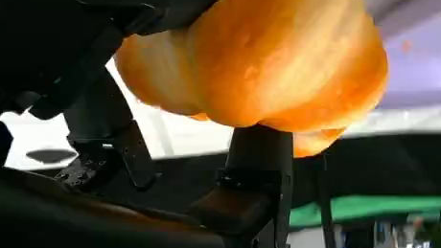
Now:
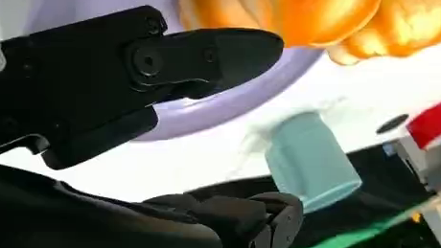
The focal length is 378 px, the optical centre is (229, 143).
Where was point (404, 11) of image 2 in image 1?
out of view
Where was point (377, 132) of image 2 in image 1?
out of view
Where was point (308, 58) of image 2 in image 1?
out of view
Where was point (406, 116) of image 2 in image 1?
out of view
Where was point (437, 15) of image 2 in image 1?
out of view
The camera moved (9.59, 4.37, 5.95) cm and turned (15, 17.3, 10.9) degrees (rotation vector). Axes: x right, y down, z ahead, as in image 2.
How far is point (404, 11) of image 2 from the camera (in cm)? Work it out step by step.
Same point in image 1: out of view, so can't triangulate
Depth by eye ≈ 27.6 cm
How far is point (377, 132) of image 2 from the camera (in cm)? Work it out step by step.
Same point in image 1: out of view, so can't triangulate
Depth by eye ≈ 63.5 cm
